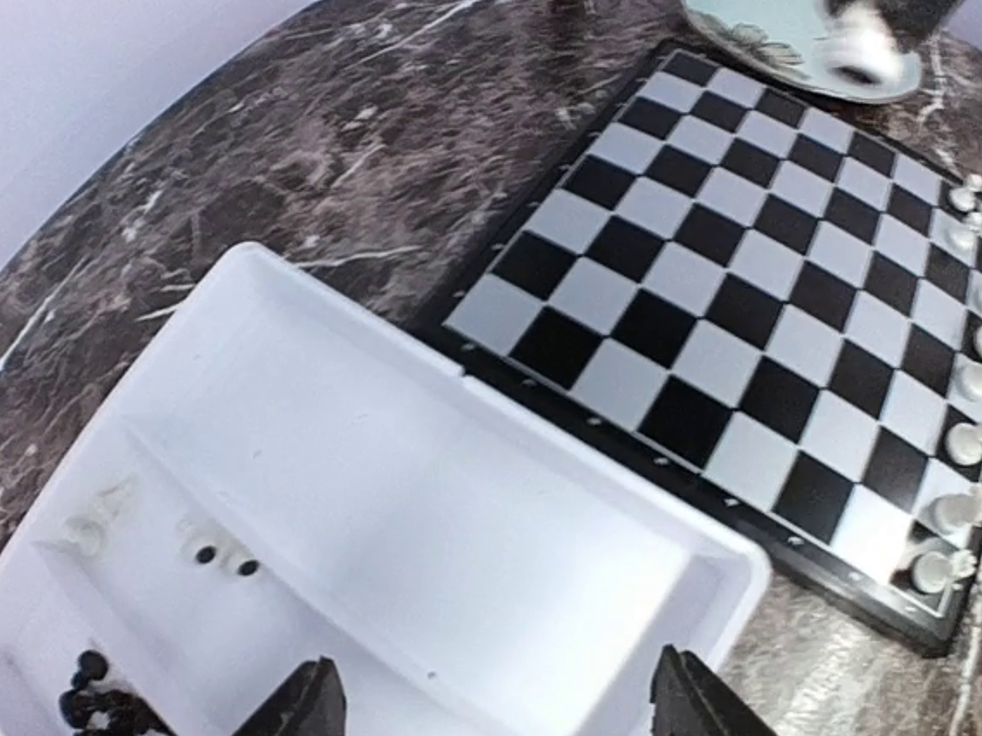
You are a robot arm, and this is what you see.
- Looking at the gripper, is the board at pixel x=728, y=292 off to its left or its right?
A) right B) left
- A) right
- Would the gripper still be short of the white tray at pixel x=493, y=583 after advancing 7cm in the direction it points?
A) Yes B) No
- A) Yes
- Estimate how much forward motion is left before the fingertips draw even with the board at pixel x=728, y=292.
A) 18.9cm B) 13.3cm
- A) 18.9cm
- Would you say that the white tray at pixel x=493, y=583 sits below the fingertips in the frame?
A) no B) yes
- A) no
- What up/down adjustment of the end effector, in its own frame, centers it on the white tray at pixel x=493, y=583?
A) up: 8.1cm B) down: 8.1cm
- B) down: 8.1cm
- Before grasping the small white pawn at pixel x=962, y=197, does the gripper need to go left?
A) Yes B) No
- B) No
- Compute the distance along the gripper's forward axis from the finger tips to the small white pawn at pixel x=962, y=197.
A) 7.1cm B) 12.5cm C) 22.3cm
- C) 22.3cm
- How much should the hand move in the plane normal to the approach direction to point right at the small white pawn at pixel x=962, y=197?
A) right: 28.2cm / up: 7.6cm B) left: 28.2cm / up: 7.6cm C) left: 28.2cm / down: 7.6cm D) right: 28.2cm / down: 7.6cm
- A) right: 28.2cm / up: 7.6cm
